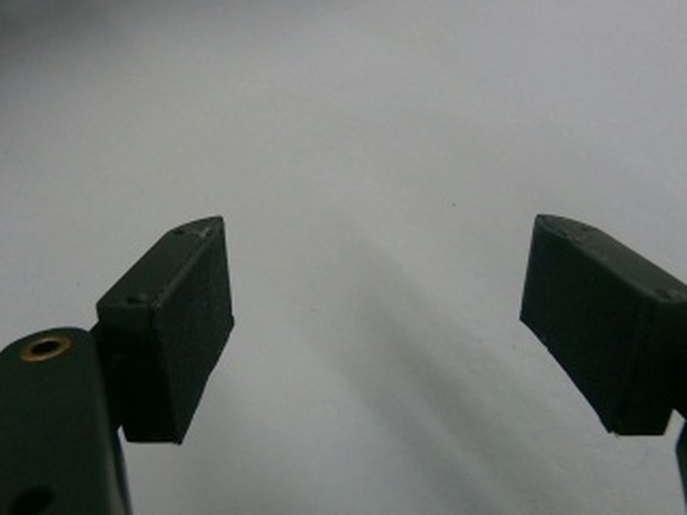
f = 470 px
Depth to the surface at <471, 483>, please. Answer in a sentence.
The estimated depth of the surface at <471, 483> from the camera is 13.4 centimetres.
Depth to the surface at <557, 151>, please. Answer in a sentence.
The estimated depth of the surface at <557, 151> from the camera is 18.9 centimetres.
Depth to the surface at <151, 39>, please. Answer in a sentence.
The estimated depth of the surface at <151, 39> from the camera is 25.0 centimetres.
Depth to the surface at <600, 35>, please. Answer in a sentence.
The estimated depth of the surface at <600, 35> from the camera is 21.9 centimetres.
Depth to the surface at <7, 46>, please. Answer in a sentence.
The estimated depth of the surface at <7, 46> from the camera is 26.1 centimetres.
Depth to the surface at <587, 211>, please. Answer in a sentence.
The estimated depth of the surface at <587, 211> from the camera is 17.4 centimetres.
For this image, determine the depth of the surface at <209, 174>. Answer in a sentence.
The surface at <209, 174> has a depth from the camera of 20.1 centimetres.
